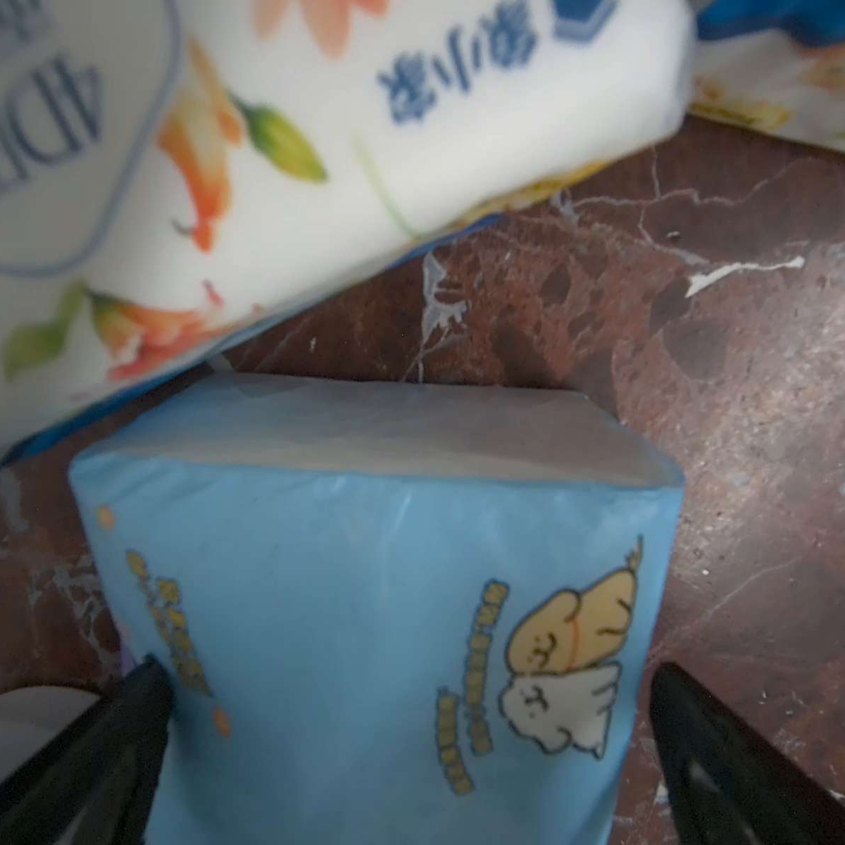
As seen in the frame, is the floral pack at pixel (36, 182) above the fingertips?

yes

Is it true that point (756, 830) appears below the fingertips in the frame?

yes

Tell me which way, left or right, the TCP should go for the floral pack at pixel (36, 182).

left

